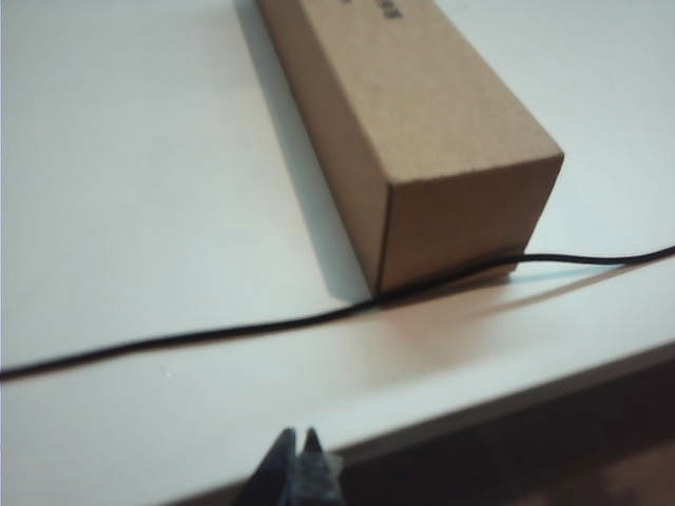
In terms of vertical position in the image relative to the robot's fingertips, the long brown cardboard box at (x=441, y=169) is further up.
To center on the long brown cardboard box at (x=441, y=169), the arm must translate right.
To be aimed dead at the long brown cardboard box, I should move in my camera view up.
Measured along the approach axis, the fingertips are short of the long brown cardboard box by 8.9 centimetres.
